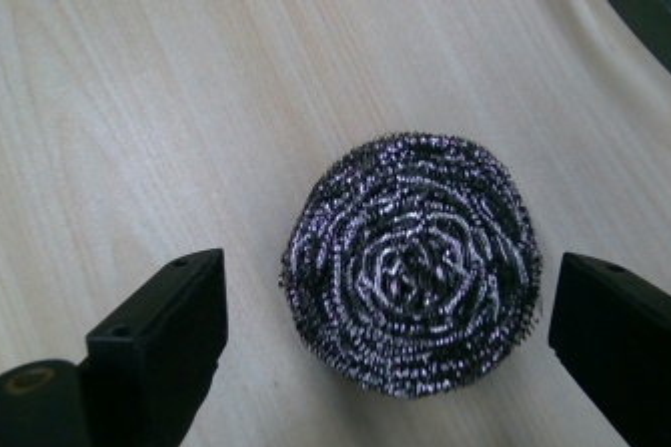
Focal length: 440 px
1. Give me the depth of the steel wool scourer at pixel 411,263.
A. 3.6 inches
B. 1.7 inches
A. 3.6 inches
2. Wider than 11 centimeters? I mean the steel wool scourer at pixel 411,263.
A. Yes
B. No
B. No
